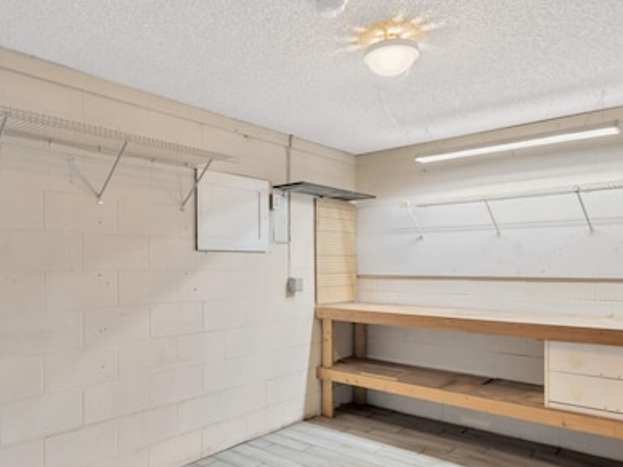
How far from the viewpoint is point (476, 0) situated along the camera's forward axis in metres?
2.19

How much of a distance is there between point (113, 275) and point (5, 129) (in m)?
0.93

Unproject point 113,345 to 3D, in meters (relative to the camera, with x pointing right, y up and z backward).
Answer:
(-1.14, -0.65, -2.76)

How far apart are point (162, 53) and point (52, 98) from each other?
0.64m

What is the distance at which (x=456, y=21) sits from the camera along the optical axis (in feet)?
7.74

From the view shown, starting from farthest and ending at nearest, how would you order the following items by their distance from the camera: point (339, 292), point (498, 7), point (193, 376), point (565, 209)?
point (339, 292) → point (565, 209) → point (193, 376) → point (498, 7)

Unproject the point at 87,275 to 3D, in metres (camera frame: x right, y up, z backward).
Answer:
(-1.24, -0.23, -2.66)

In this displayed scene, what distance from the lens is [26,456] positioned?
92.2 inches

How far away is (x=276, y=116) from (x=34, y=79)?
1.64 meters

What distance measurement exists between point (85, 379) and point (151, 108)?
1668 mm

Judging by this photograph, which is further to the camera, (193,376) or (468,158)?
(468,158)

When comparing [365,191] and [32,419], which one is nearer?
[32,419]

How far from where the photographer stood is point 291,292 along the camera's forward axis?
4.10 meters

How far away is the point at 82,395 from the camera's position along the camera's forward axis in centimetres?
259

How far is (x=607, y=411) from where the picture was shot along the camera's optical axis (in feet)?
9.82

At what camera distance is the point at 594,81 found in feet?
10.3

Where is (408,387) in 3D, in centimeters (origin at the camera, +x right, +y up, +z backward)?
(71, -115, -376)

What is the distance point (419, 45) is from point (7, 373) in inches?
101

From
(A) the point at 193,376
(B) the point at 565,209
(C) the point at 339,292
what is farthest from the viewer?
(C) the point at 339,292

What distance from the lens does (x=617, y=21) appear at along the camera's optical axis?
242 cm

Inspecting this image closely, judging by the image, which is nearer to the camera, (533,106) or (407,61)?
(407,61)

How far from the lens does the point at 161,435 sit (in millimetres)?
2997

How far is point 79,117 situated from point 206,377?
1.83 m
